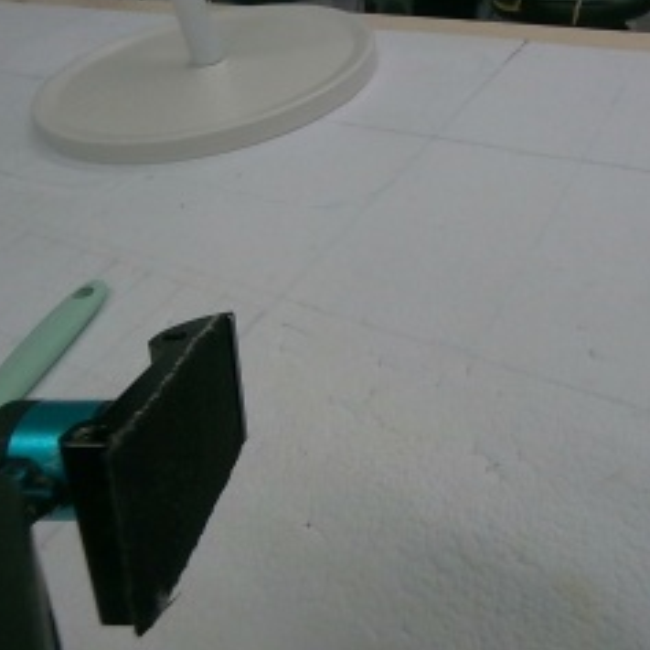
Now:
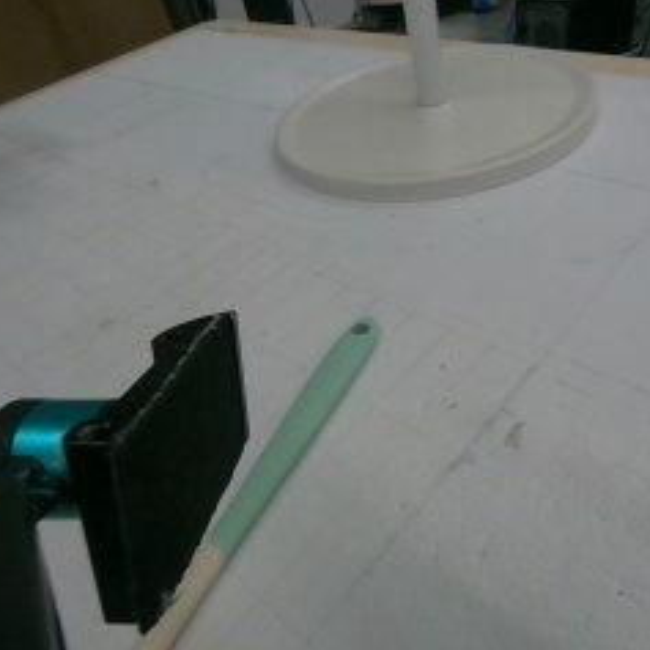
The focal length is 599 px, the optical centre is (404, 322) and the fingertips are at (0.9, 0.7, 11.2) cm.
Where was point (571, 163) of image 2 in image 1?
[341, 114]
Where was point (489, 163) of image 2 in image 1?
[251, 117]
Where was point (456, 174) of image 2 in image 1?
[215, 130]
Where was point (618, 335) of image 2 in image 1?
[353, 274]
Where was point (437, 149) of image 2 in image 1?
[203, 108]
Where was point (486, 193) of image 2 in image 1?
[252, 149]
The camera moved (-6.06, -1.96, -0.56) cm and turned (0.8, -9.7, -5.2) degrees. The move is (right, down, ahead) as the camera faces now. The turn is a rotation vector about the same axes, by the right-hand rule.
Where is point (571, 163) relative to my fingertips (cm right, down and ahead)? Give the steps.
Same point in image 1: (341, 114)
Lens distortion: small
Corrected for the turn = (341, 114) rotated by (-0.8, 9.7, 5.2) degrees = (461, 123)
Shift in x = 461 - 571 = -110 px
Pixels from centre = 461 - 404 = 57 px
Depth = (focal length * move right - pixels from centre * move ahead) / shift = (599 * (-6.06) - 57 * (-0.56)) / (-110) = (-3629.94 - (-31.92)) / (-110) = -3598.02 / (-110) = 32.7 cm
Right of the camera = (x - centre x) * depth / focal length = (571 - 404) * 32.7 / 599 = 9.1 cm
Down from the camera = (y - centre y) * depth / focal length = (163 - 322) * 32.7 / 599 = -8.7 cm
From the fingertips = (right, down, depth) - fingertips = (9.1, -8.7, 32.7) - (0.9, 0.7, 11.2) = (8.2, -9.4, 21.5) cm
Would the fingertips close on that exact spot? no
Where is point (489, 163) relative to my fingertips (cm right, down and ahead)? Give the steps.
Same point in image 1: (251, 117)
Lens distortion: small
Corrected for the turn = (251, 117) rotated by (-0.8, 9.7, 5.2) degrees = (374, 123)
Shift in x = 374 - 489 = -115 px
Pixels from centre = 374 - 404 = -30 px
Depth = (focal length * move right - pixels from centre * move ahead) / shift = (599 * (-6.06) - (-30) * (-0.56)) / (-115) = (-3629.94 - 16.8) / (-115) = -3646.74 / (-115) = 31.7 cm
Right of the camera = (x - centre x) * depth / focal length = (489 - 404) * 31.7 / 599 = 4.5 cm
Down from the camera = (y - centre y) * depth / focal length = (163 - 322) * 31.7 / 599 = -8.4 cm
From the fingertips = (right, down, depth) - fingertips = (4.5, -8.4, 31.7) - (0.9, 0.7, 11.2) = (3.6, -9.1, 20.5) cm
Would the fingertips close on that exact spot? no
